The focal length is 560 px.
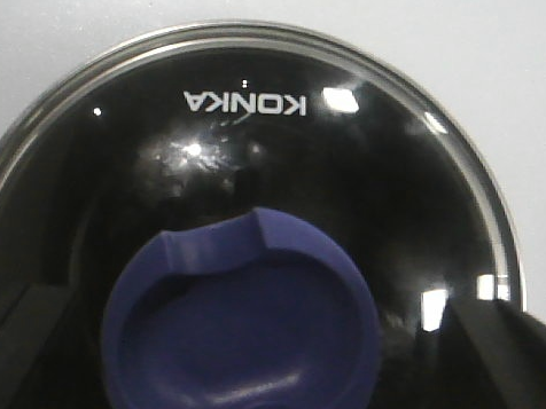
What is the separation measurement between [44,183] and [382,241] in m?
0.102

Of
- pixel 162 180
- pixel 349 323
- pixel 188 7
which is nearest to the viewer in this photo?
pixel 349 323

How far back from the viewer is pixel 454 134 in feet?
0.569

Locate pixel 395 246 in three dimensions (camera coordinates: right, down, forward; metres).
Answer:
(0.036, 0.012, 0.166)

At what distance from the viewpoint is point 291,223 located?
0.125m

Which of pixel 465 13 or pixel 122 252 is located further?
pixel 465 13

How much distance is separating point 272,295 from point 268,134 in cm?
5.3

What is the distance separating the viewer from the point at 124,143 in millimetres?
163

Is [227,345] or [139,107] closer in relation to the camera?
[227,345]

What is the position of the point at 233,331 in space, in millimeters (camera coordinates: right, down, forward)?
(-9, 28, 125)

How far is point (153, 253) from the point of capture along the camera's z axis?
4.78 inches

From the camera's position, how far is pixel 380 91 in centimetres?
16.9

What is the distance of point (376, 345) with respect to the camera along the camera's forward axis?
0.408 ft

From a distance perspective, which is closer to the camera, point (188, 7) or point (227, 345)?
point (227, 345)

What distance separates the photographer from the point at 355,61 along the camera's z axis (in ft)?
0.564

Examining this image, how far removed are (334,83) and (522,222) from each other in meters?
0.146

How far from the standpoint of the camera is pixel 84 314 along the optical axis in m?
0.160

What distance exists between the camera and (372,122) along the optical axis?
6.57 inches

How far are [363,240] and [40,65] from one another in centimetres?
17.6

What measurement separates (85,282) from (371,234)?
0.275 feet

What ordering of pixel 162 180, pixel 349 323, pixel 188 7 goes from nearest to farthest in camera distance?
pixel 349 323 < pixel 162 180 < pixel 188 7

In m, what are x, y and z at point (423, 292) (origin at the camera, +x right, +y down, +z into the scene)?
(0.045, 0.026, 0.168)

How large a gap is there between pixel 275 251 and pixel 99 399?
3.08 inches
